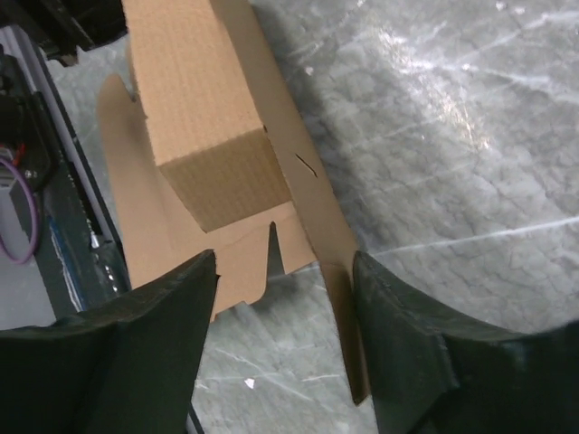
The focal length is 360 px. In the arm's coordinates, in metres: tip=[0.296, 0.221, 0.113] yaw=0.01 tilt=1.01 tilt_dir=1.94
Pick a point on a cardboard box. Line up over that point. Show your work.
Cardboard box: at (213, 160)
Where the gripper would land: (364, 247)
Error right in the image ≈ -0.023 m
Error up in the image ≈ 0.041 m
Image right, in the arm's axes = (cos(yaw), sin(yaw)) = (cos(0.01), sin(0.01)) = (1.000, 0.010)
Image up, in the arm's axes = (-sin(yaw), cos(yaw)) = (-0.010, 1.000)
Move = error right * image right + error up * image up = -0.023 * (1.000, 0.010) + 0.041 * (-0.010, 1.000) = (-0.023, 0.041) m
Goal = tip + move = (0.296, 0.221) + (-0.023, 0.041) = (0.273, 0.262) m
Distance to move = sqrt((-0.023)^2 + 0.041^2) = 0.047 m
Already lined up (within 0.02 m)? 0.047 >= 0.02, so no
